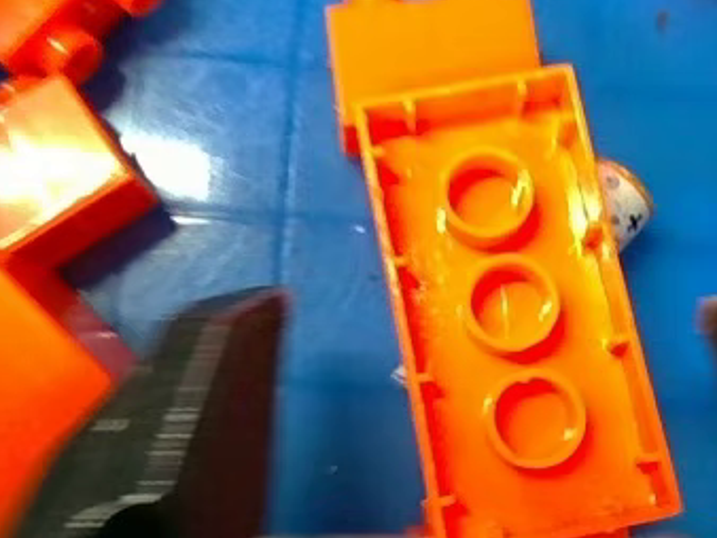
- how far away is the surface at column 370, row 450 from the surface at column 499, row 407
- about 2.5 centimetres
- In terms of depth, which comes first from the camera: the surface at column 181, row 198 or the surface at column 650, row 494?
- the surface at column 650, row 494
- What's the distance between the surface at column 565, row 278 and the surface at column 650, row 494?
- about 2.9 centimetres
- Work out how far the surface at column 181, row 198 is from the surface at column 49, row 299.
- about 3.1 centimetres
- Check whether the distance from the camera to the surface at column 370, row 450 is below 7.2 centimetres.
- no
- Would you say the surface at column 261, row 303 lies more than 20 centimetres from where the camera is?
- no
